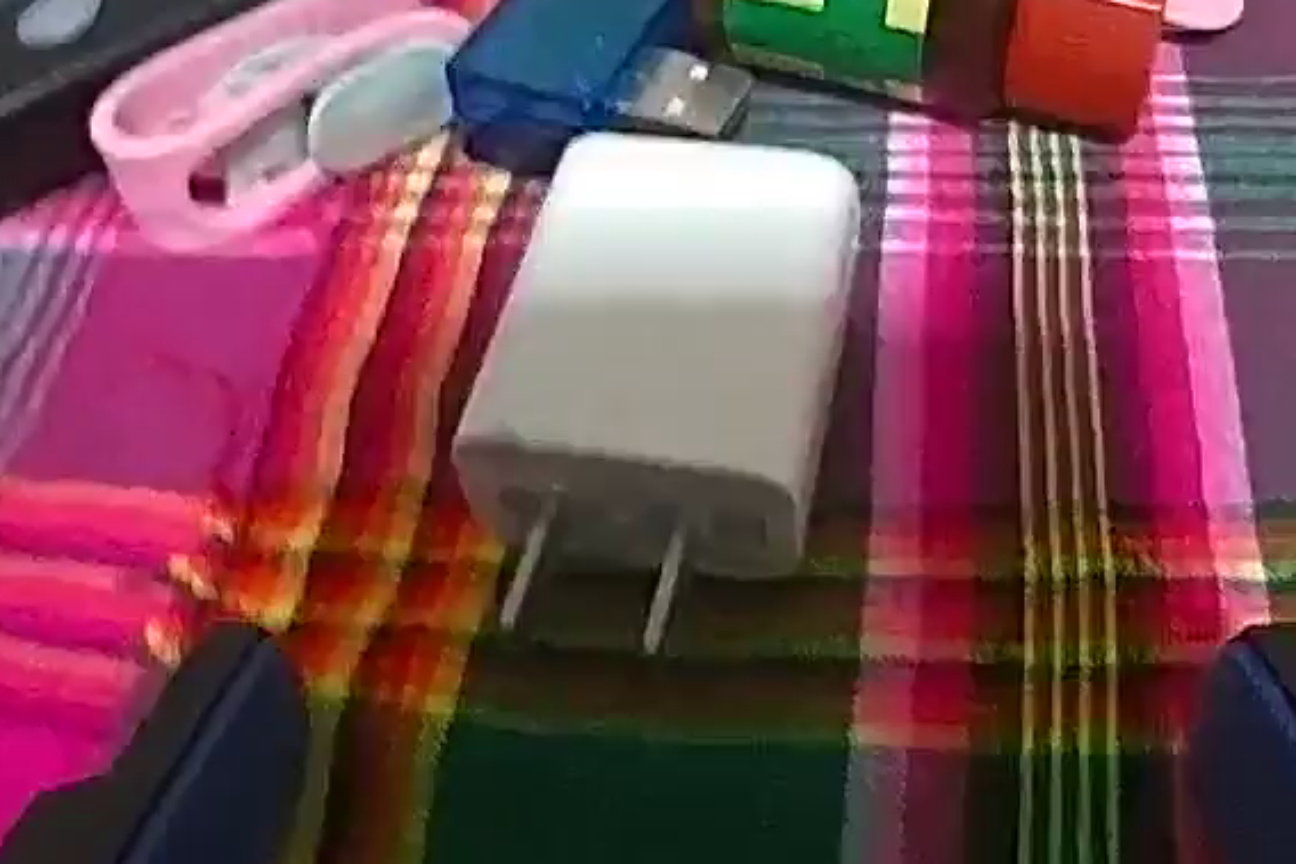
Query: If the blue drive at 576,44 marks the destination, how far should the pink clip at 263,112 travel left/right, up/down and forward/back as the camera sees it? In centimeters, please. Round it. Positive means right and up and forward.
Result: (4, 1, 1)
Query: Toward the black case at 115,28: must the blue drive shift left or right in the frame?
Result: left
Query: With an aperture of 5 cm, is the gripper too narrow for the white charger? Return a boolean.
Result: false
